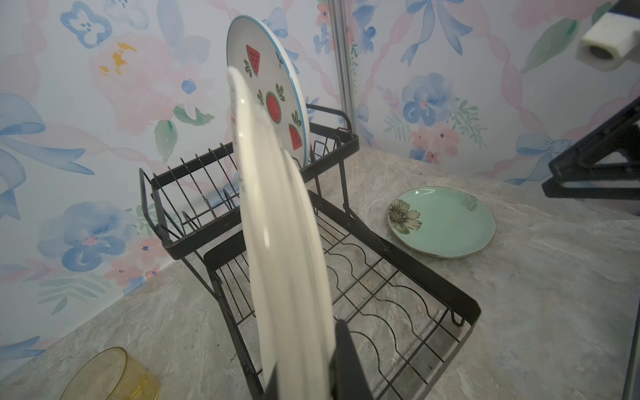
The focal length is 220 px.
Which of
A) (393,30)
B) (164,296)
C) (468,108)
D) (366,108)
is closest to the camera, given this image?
(164,296)

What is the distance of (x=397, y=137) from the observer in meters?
0.761

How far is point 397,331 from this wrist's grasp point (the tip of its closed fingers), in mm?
313

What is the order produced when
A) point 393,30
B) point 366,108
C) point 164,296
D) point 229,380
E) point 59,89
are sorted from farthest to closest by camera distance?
1. point 366,108
2. point 393,30
3. point 164,296
4. point 59,89
5. point 229,380

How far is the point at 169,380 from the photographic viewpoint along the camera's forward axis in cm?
36.9

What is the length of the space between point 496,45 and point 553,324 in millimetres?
493

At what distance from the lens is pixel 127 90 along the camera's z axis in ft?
1.479

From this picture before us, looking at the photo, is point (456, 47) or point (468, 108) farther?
point (468, 108)

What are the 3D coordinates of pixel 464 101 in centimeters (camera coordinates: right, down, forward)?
(37.4, -24.3, 56.0)

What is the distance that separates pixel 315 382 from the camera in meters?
0.062

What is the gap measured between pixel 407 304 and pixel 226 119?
574mm

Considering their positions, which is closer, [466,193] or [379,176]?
[466,193]

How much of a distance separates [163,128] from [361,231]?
48.9 centimetres

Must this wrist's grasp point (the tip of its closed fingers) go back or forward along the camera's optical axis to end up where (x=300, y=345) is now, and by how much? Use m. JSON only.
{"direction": "back", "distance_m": 0.032}

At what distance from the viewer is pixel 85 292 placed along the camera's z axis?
1.653ft

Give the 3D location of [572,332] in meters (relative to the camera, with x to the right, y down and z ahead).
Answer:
(0.347, 0.160, 0.302)

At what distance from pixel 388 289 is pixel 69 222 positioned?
2.086 ft

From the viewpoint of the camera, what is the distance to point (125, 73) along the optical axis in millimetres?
442

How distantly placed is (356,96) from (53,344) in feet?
3.329

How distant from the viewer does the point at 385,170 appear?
678 millimetres

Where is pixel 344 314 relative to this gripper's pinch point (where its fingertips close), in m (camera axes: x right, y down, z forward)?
(0.050, 0.117, 0.275)

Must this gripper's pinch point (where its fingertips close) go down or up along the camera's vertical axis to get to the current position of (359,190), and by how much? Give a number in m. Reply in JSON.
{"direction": "up", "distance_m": 0.088}

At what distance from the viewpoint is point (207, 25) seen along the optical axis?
0.500 m

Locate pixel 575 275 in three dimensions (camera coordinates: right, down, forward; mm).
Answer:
(411, 103, 352)

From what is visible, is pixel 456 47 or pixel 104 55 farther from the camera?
pixel 456 47

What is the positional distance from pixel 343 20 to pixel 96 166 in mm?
731

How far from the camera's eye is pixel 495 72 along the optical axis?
0.489m
